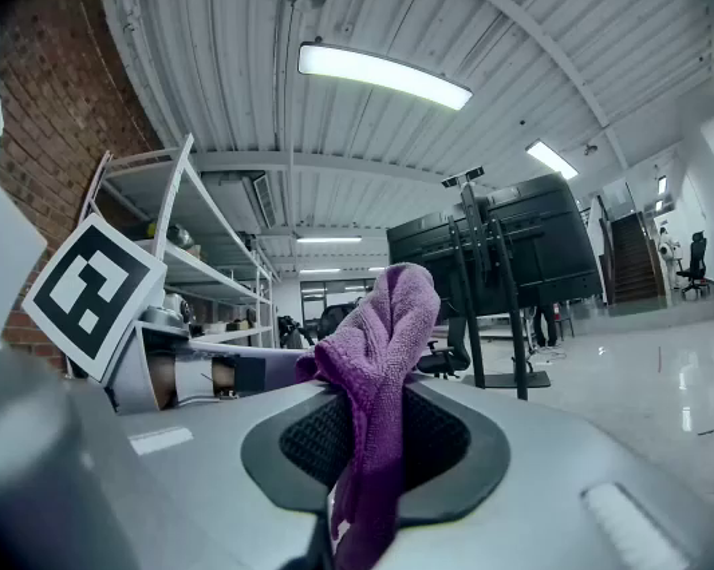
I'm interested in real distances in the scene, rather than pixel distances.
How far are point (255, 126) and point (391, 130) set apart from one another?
54.03 inches

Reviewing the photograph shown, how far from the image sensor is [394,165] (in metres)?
2.25

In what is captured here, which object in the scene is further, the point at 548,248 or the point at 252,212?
the point at 252,212

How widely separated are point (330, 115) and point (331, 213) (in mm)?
1960

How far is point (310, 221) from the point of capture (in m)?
3.67

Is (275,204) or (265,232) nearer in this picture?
(275,204)

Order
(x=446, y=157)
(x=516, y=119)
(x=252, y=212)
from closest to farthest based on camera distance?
(x=516, y=119)
(x=446, y=157)
(x=252, y=212)

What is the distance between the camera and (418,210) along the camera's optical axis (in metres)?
3.54

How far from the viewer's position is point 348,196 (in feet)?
9.66

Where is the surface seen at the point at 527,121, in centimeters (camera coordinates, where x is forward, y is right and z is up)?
(133.4, 181.9, 178.1)

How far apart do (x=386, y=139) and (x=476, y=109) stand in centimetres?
99.5

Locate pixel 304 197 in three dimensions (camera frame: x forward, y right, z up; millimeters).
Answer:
(2888, -815, 1319)

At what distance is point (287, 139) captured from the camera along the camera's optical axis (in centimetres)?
171.4

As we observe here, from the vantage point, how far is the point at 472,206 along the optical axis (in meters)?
0.92

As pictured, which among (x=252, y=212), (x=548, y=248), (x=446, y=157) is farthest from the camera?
(x=252, y=212)

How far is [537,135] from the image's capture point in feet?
4.86

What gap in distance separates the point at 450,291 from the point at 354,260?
3.92m

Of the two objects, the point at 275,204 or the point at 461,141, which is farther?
the point at 275,204

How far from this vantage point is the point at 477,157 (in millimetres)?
2048

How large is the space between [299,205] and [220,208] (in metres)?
1.20

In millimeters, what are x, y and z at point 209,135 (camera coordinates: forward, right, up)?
(1510, -1530, 1450)

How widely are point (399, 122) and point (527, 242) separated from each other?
5.561 ft

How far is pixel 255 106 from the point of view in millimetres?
1321
